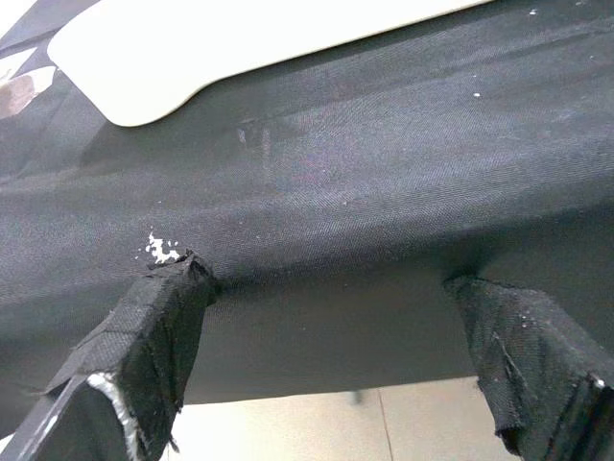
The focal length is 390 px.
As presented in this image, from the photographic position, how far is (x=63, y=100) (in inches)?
8.43

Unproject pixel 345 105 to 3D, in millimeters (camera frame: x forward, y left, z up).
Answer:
(138, -12, 44)

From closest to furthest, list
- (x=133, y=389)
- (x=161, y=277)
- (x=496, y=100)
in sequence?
(x=133, y=389)
(x=161, y=277)
(x=496, y=100)

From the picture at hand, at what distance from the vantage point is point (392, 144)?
0.381 feet

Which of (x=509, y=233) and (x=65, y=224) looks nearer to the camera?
(x=509, y=233)

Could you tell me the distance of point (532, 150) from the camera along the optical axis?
0.336 feet

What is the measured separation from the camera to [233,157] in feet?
0.42

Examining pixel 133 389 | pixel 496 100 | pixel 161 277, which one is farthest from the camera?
pixel 496 100

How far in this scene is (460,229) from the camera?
9.6 cm

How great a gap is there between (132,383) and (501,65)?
139mm

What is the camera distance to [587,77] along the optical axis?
0.12 meters

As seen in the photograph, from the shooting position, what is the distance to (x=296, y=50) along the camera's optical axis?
16.5 cm

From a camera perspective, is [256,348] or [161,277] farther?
[256,348]

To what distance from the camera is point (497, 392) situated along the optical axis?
0.264ft

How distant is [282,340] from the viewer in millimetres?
122

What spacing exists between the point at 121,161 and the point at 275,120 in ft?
0.21

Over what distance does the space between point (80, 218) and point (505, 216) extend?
0.13 m

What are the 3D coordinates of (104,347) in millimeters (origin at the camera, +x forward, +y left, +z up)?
(63, 33, -19)

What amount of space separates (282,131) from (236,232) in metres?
0.04

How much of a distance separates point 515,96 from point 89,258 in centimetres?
13.8

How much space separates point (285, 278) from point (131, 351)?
0.162 ft

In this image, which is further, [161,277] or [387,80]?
[387,80]

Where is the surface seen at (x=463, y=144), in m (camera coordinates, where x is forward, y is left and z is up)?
(0.109, -0.042, 0.024)
